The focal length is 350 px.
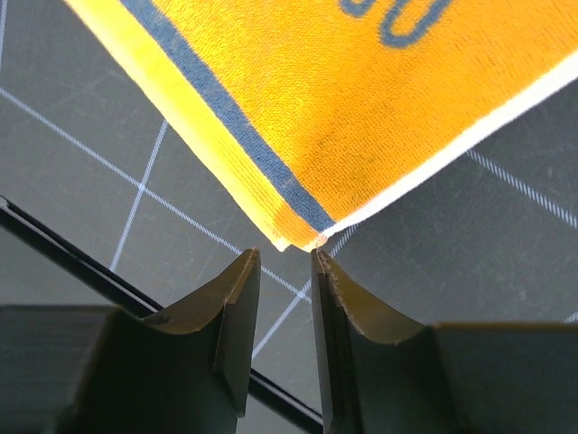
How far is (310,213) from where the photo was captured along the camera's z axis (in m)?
0.17

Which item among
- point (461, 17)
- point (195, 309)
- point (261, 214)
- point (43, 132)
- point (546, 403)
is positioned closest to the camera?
point (546, 403)

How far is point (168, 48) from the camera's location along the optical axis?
6.15 inches

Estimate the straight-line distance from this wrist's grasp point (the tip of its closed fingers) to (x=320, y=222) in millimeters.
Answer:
29

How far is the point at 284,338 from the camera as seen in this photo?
0.21m

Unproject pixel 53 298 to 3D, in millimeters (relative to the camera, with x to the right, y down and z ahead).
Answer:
(-175, 60, 258)

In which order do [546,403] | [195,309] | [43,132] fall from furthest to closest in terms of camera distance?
[43,132] → [195,309] → [546,403]

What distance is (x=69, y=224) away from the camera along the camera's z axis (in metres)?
0.23

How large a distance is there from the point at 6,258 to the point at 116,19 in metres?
0.20

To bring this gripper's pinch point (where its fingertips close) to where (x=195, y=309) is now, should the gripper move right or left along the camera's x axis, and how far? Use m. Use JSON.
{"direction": "left", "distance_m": 0.019}

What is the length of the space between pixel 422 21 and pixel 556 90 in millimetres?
56

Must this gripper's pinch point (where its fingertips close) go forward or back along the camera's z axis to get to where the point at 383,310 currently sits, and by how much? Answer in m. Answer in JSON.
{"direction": "back", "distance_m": 0.064}

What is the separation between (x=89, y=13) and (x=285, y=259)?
152 mm

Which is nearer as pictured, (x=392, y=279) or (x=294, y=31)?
(x=294, y=31)

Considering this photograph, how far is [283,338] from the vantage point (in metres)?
0.21

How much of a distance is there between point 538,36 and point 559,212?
0.07 meters

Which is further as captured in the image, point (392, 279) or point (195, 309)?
point (392, 279)

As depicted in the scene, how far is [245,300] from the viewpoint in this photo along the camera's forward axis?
0.10 m

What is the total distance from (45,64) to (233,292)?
7.16 inches

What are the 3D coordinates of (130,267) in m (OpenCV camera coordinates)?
(-0.103, 0.032, 0.227)

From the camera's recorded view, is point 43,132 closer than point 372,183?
No

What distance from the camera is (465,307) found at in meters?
0.17

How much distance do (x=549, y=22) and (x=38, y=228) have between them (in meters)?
0.30

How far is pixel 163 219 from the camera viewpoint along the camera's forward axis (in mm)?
204

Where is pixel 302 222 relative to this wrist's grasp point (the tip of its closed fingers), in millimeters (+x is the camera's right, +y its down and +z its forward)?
(8, -15, 20)

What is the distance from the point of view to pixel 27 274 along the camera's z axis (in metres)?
0.26

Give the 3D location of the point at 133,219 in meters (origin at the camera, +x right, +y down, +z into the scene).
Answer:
(-0.094, 0.002, 0.211)
